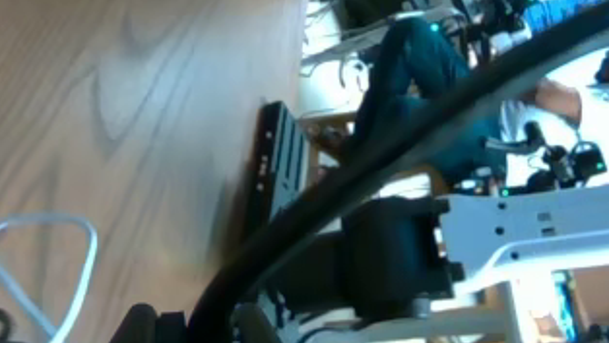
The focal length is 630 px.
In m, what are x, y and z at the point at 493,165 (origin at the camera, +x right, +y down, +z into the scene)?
(0.540, -0.022, 1.965)

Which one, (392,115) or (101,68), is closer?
(101,68)

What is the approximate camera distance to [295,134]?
0.688m

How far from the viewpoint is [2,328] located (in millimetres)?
306

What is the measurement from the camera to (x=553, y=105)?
199.5 cm

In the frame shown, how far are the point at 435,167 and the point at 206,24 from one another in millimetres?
1486

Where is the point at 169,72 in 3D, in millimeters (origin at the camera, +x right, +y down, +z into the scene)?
(-114, -83, 515)

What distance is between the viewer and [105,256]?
39.3cm

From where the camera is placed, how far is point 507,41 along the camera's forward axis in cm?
227.4

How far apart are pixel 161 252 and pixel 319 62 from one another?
110.34 inches

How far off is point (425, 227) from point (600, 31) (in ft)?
1.319

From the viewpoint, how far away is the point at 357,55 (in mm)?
3244

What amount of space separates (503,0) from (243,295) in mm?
2433

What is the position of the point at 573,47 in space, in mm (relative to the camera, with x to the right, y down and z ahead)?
(34, -16, 86)

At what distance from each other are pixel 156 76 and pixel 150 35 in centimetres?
3.6

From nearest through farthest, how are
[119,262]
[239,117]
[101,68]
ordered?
[119,262] < [101,68] < [239,117]

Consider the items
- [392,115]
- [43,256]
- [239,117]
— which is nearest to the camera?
[43,256]

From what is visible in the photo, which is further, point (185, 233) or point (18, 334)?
point (185, 233)

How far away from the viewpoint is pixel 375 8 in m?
3.426

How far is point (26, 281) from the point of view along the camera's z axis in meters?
0.328

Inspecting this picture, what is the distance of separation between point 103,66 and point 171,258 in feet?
0.487

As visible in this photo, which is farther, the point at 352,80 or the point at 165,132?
the point at 352,80

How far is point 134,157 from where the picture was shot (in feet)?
1.455
